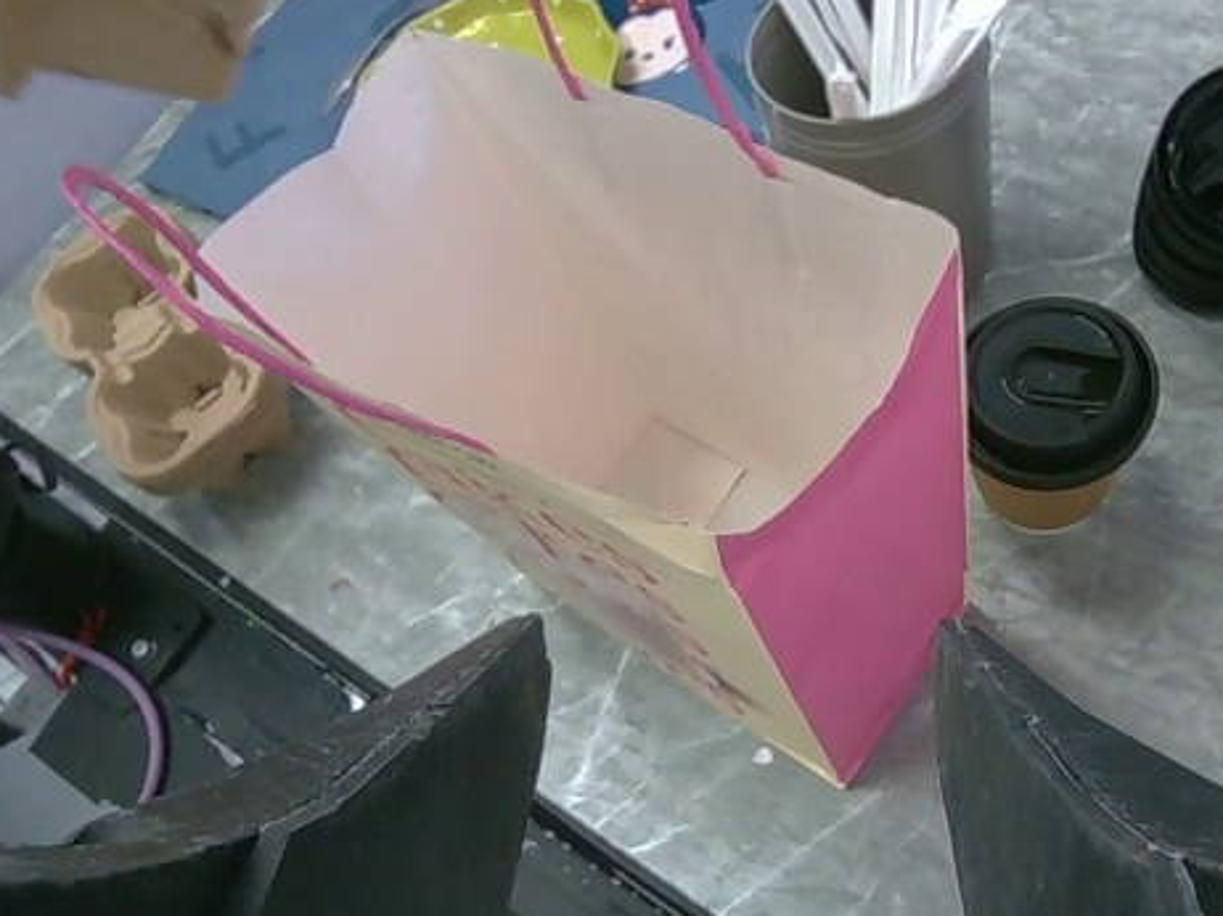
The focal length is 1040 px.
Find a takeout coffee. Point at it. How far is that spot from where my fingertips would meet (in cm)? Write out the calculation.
Where the fingertips would meet: at (734, 648), depth ≈ 14.9 cm
Takeout coffee: at (1062, 403), depth ≈ 42.6 cm
Ahead = object depth − fingertip depth = 42.6 − 14.9 = 27.7 cm
Right of the fingertips ≈ 12.5 cm
Down from the fingertips ≈ -6.6 cm
Total distance = √(ahead² + right² + down²) = √(27.7² + 12.5² + (-6.6)²) = 31.1 cm
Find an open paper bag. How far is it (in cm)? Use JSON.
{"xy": [845, 604], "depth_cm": 34.0}
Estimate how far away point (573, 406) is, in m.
0.510
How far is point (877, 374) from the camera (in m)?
0.366
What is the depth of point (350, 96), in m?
0.746
